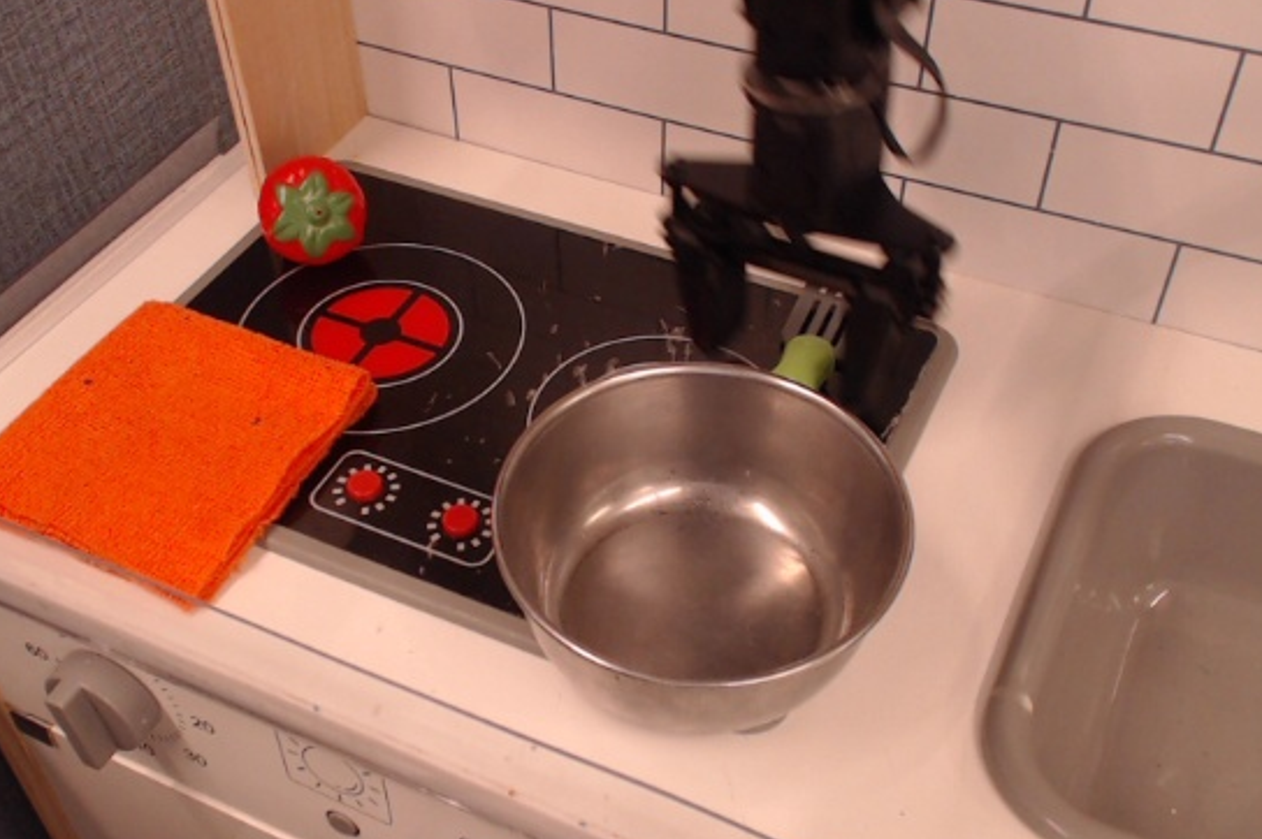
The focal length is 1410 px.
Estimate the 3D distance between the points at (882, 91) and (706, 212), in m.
0.068
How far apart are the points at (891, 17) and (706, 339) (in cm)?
13.2
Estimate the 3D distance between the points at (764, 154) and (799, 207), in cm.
2.0
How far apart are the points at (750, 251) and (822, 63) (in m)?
0.080
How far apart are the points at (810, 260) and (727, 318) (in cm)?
5.0
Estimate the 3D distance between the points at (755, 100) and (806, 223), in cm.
4.6
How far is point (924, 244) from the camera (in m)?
0.431
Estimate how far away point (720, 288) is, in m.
0.484
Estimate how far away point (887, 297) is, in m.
0.439
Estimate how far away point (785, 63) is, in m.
0.410
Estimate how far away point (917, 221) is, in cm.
44.0
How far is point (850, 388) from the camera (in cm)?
47.1
